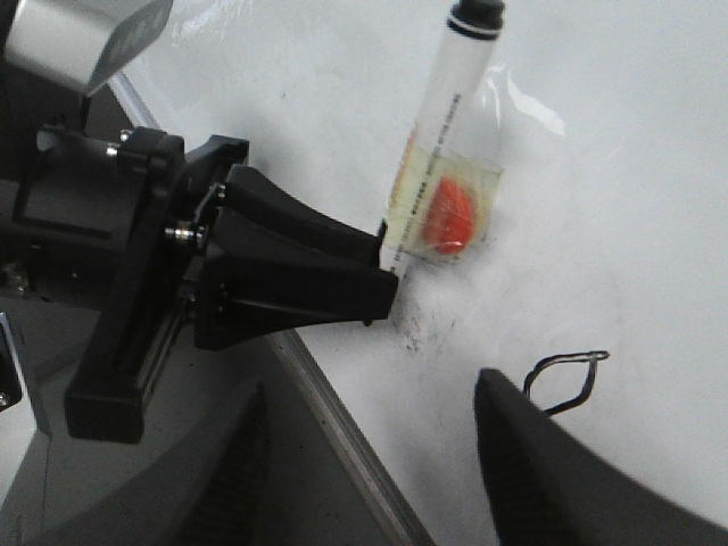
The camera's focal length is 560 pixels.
Question: From where the camera stands, is point (350, 84) or point (157, 511) closer?
Answer: point (157, 511)

Question: what depth is point (486, 374) at
(in millimetres)
Answer: 108 millimetres

Question: How much further from the lens than point (180, 206) is point (230, 21)? (in millimetres)
Answer: 173 millimetres

